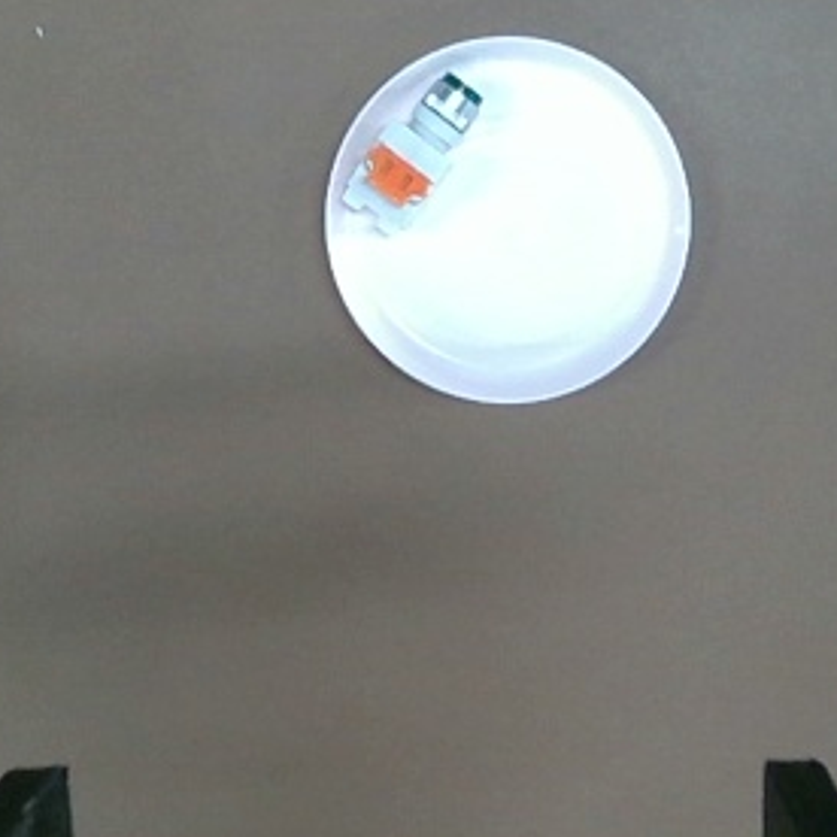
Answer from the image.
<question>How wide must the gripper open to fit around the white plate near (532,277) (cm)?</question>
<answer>around 18 centimetres</answer>
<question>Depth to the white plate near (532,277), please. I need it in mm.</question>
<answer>around 608 millimetres</answer>
